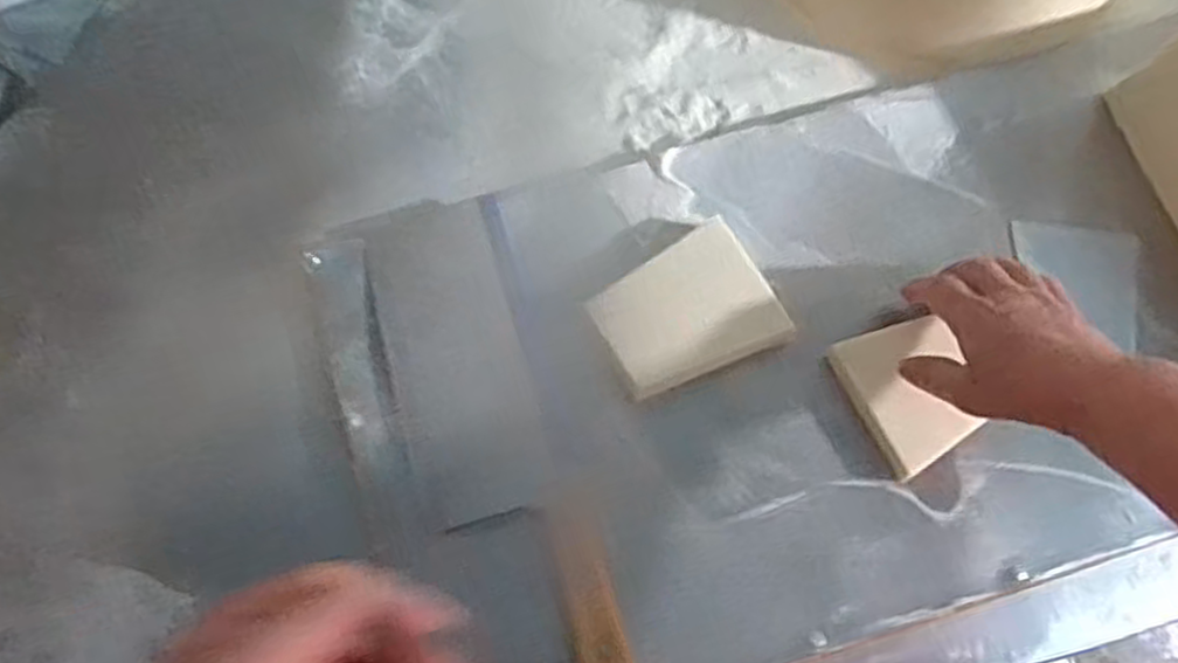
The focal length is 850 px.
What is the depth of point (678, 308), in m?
0.529
